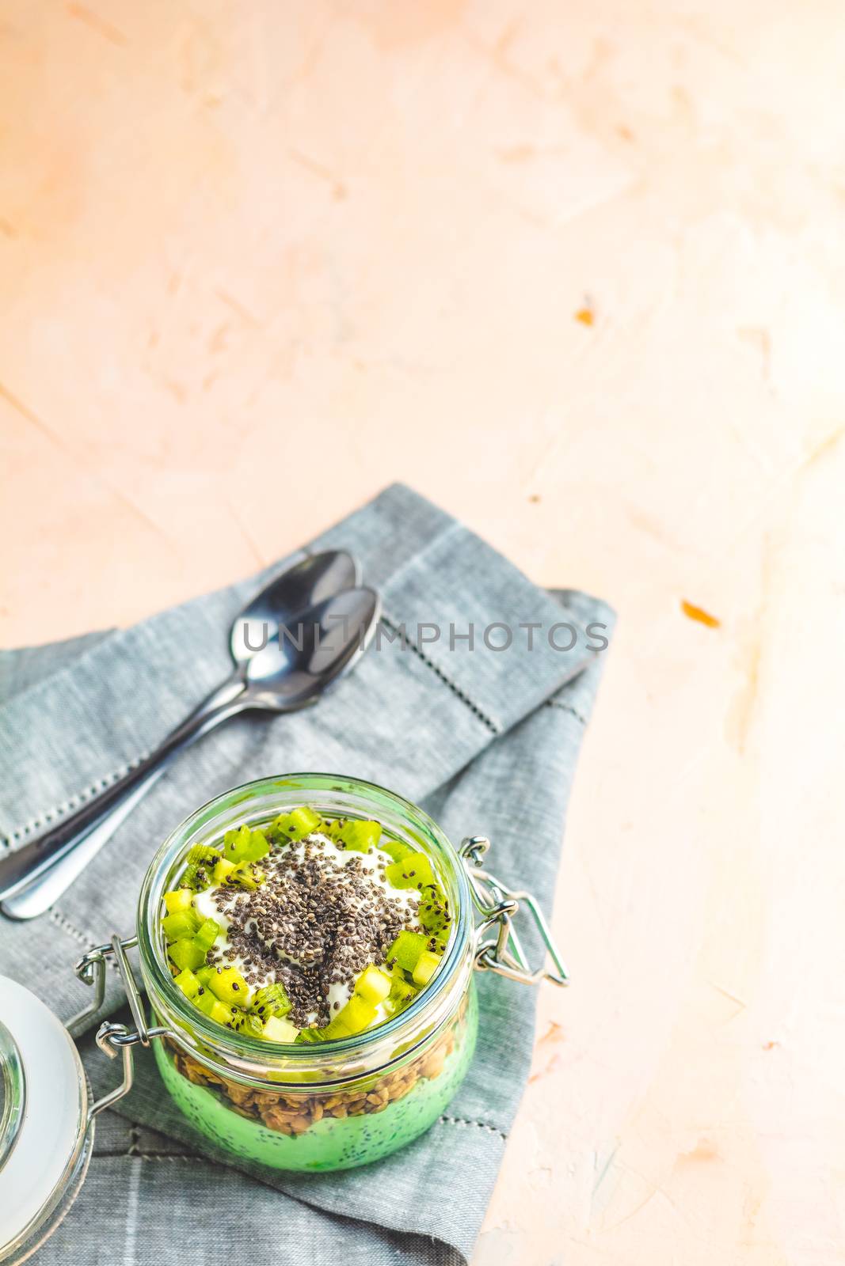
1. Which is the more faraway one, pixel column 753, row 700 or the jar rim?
As for pixel column 753, row 700 and the jar rim, the farther away is pixel column 753, row 700.
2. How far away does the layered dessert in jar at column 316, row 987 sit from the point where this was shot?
Judging by eye, the layered dessert in jar at column 316, row 987 is 52.7 cm from the camera.
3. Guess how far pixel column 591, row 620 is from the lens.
The estimated depth of pixel column 591, row 620 from the camera is 68.8 cm.
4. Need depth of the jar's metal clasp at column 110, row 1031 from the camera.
The jar's metal clasp at column 110, row 1031 has a depth from the camera of 54.1 cm.
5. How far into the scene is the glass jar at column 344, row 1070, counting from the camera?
In camera coordinates, the glass jar at column 344, row 1070 has a depth of 51.3 cm.
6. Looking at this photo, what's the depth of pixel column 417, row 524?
Pixel column 417, row 524 is at a depth of 70.5 cm.
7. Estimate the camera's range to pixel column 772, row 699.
The camera is separated from pixel column 772, row 699 by 68.8 cm.
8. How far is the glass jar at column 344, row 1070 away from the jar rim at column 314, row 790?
The real-world distance between the glass jar at column 344, row 1070 and the jar rim at column 314, row 790 is approximately 9.5 cm.
